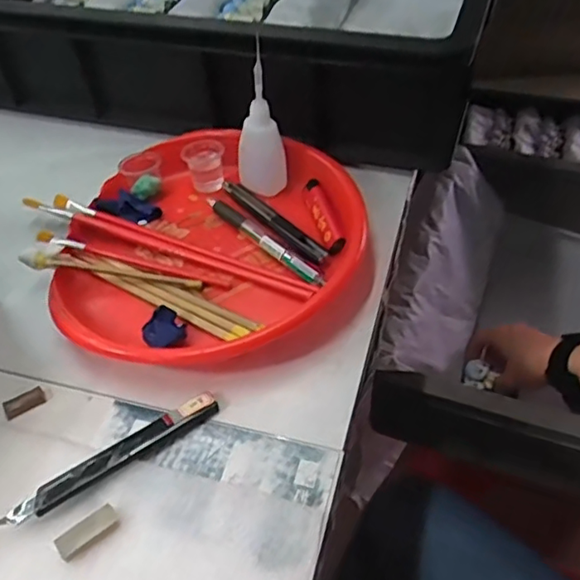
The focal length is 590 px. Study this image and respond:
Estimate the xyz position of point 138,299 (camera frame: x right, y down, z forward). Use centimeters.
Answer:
(-11.6, 0.7, 45.4)

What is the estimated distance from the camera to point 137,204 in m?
0.515

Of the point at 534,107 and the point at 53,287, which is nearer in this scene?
the point at 53,287

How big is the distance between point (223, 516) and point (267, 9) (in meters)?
0.609

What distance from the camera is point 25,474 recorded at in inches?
14.45

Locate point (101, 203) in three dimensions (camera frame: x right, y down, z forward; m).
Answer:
(-0.168, -0.077, 0.526)

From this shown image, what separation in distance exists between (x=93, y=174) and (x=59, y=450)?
0.293 m

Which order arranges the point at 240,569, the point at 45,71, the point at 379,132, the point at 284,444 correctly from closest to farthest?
the point at 240,569 < the point at 284,444 < the point at 379,132 < the point at 45,71

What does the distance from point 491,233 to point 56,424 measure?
618mm

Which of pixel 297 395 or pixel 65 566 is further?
pixel 297 395

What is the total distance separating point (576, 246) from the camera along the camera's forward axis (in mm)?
812

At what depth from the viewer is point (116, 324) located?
439 mm

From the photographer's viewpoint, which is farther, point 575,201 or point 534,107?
point 534,107

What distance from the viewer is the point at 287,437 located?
0.377 m

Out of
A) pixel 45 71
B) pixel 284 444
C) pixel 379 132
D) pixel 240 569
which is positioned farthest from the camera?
pixel 45 71

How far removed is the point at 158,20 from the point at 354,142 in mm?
204

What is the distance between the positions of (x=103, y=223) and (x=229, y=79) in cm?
16.4

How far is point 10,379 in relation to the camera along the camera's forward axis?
41.9 centimetres

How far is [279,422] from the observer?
15.08 inches

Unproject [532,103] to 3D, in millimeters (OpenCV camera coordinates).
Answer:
(623, -478, 1520)

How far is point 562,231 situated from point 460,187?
0.170m

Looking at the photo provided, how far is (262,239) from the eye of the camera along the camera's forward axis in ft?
1.561

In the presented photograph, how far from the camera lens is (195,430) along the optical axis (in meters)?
0.384
